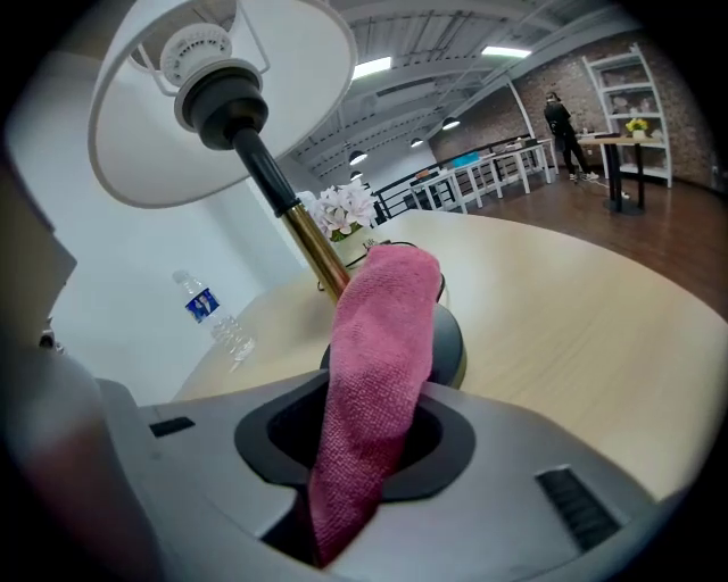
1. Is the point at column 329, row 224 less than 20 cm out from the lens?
no
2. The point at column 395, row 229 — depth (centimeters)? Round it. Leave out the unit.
58
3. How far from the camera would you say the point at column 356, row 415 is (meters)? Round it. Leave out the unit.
0.06
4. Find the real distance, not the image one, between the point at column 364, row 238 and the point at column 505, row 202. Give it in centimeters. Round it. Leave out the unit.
312
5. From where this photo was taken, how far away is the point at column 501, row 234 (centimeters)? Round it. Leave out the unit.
22
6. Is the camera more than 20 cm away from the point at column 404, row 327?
no
